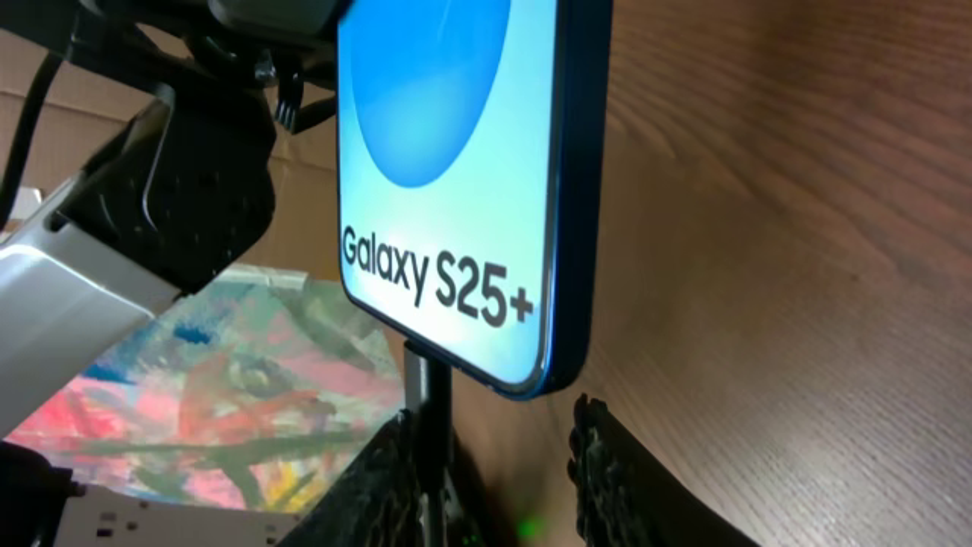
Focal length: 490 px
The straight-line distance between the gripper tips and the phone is 0.07 m.
